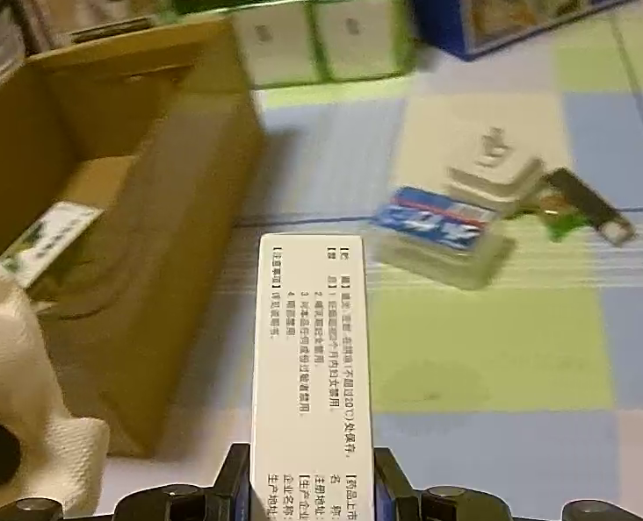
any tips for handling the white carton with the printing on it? hold it gently by its sides so the thin card doesn't get crushed.
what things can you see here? a cardboard box, a white box with chinese text, small plastic cases, green and white boxes, a checked cloth
Estimate how far from the lens the long white medicine box at (316, 401) is. Measure in centimetres. A rough figure will do. Answer in JSON. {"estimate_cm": 13}
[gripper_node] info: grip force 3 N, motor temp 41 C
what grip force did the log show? 3 N
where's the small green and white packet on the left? inside the open cardboard box
